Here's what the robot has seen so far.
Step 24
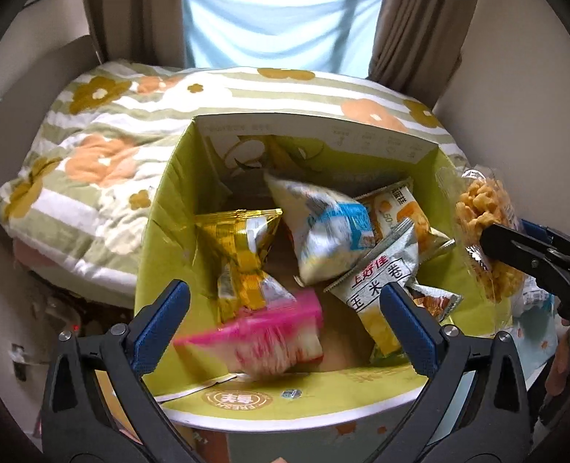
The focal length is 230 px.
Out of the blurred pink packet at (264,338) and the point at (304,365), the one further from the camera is the point at (304,365).
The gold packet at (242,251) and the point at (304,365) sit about 13.1 centimeters from each other.
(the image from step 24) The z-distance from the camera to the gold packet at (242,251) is 19.3 centimeters.
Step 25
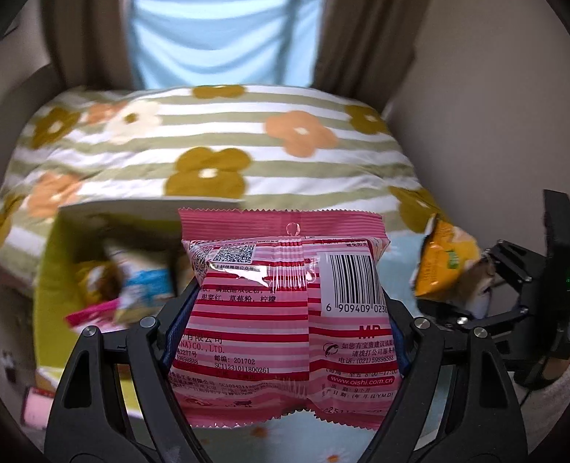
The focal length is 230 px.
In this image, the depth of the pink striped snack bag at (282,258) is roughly 7.7 centimeters.
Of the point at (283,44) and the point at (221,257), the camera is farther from the point at (283,44).
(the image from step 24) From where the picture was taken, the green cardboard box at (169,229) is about 15.5 centimeters away.
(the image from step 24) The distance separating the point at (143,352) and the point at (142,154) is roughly 67.1 centimeters.
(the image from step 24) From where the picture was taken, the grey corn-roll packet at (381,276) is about 18.2 centimeters away.
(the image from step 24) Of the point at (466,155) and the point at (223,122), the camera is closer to the point at (223,122).
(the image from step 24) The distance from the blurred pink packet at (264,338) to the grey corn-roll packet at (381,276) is 11.0 centimeters.
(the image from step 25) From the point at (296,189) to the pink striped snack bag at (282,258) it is 63.0 centimeters.
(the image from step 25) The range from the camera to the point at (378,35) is 76.5 centimeters.
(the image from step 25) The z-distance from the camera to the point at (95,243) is 29.4 centimeters.
